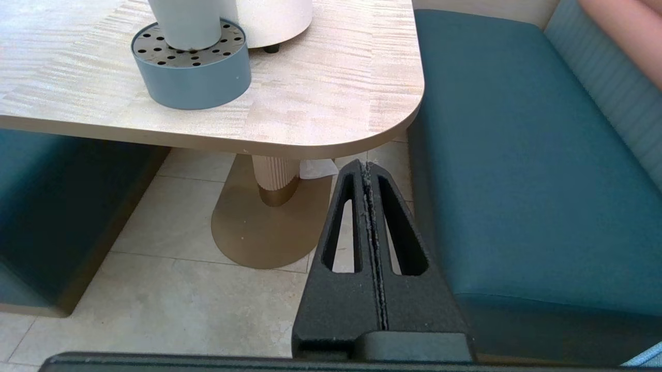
Prompt: From the camera, how far is the cup near (x=185, y=23), in cm?
Response: Approximately 32.8 cm.

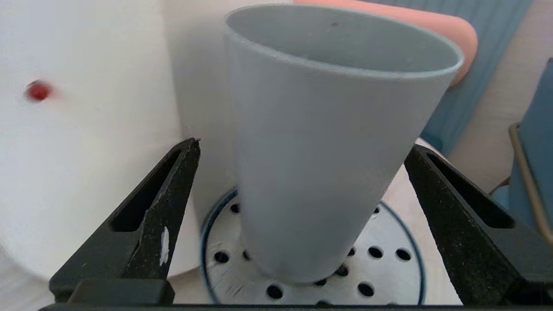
Prompt: From the camera, how far is the tray near (x=389, y=268), in cm?
Response: Approximately 15.4 cm.

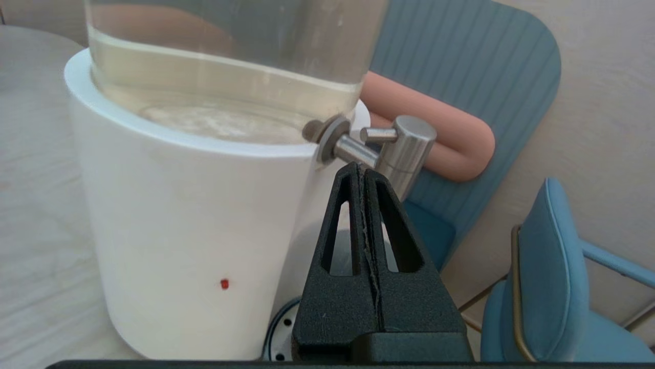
Prompt: From the camera, how far is the tap near (x=407, y=149), in cm?
Response: Approximately 19.9 cm.

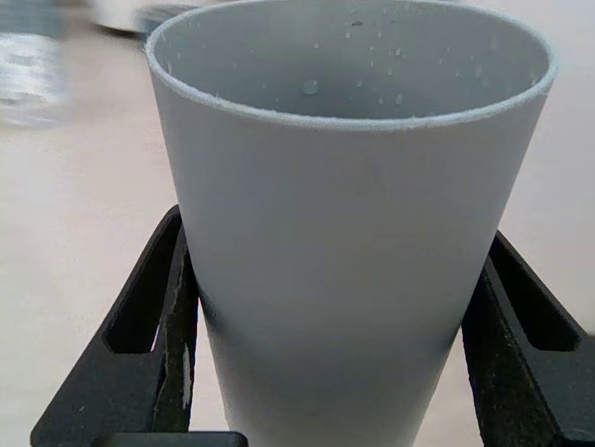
Prompt: From the camera, how far is pixel (x=555, y=279), in cm?
Response: Approximately 28.8 cm.

